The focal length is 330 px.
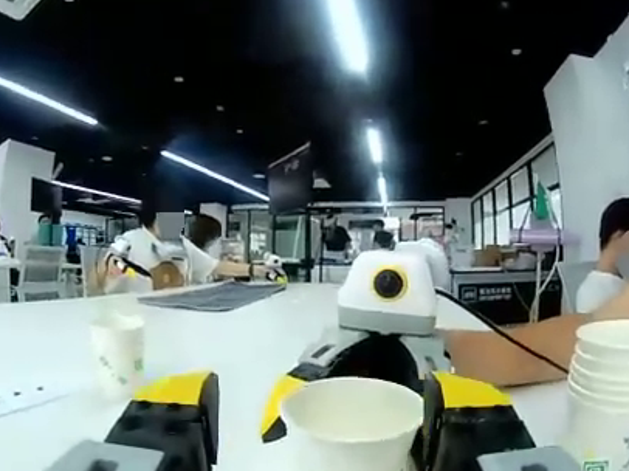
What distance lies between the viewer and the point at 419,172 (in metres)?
5.535

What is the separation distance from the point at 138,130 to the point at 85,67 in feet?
5.515

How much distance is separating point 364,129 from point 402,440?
15.270 ft

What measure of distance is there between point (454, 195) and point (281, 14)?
451.4cm

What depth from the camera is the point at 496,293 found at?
2726 mm

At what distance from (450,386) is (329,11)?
9.363 ft

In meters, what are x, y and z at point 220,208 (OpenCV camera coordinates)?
(-1.762, -0.500, 5.962)

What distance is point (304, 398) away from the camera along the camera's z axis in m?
0.152

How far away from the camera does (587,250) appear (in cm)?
205.2

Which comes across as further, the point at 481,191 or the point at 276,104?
the point at 481,191

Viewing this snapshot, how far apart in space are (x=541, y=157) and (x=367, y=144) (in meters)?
2.847

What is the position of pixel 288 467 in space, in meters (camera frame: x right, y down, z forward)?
(-0.022, 0.174, 0.201)

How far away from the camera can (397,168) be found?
5565 mm

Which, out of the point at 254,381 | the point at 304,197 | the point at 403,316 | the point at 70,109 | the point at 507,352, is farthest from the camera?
the point at 70,109

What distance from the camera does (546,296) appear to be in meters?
2.477

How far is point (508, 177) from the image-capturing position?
532.2 centimetres

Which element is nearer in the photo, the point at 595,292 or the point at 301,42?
the point at 595,292

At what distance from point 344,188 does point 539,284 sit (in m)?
3.719

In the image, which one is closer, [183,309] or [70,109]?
[183,309]

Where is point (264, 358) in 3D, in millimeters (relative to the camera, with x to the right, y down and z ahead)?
(-79, 191, 480)

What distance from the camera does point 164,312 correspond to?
0.801 meters

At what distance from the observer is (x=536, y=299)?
2411 millimetres

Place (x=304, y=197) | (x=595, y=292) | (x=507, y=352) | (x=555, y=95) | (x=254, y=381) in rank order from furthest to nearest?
(x=555, y=95), (x=304, y=197), (x=595, y=292), (x=254, y=381), (x=507, y=352)
